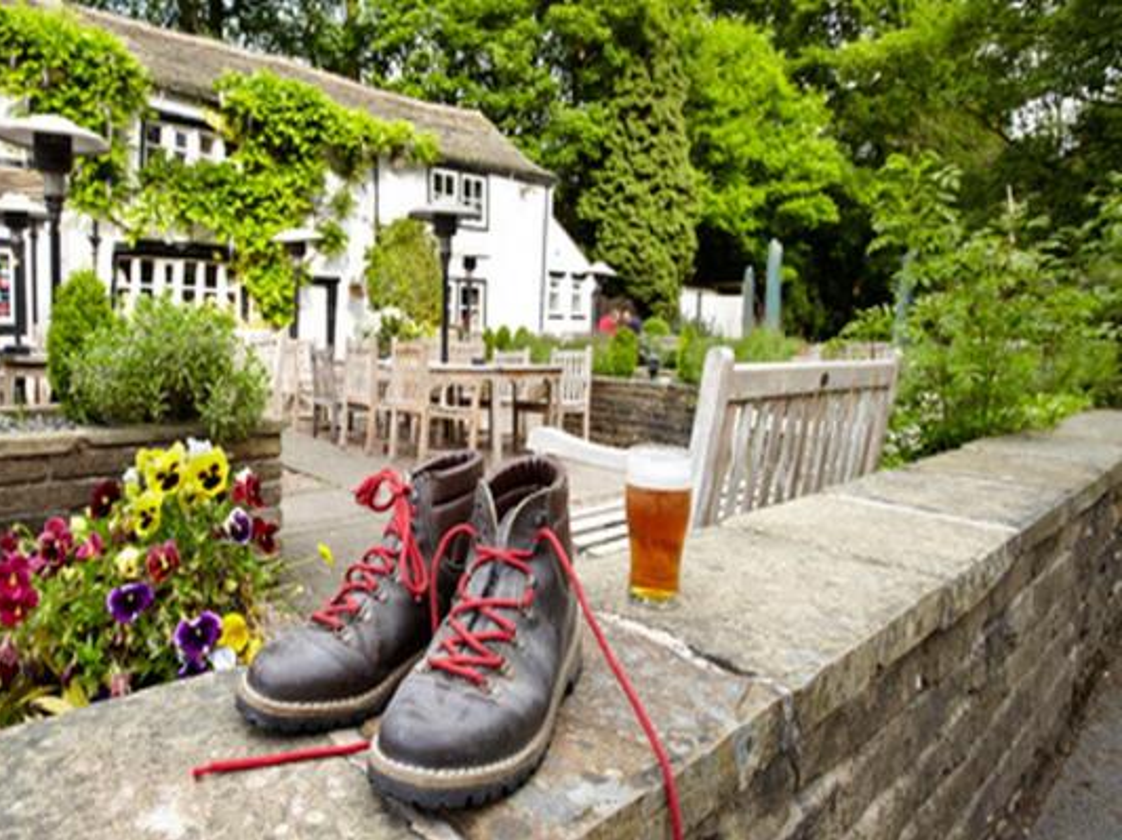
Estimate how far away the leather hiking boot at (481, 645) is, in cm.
88.3
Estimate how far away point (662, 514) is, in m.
1.30
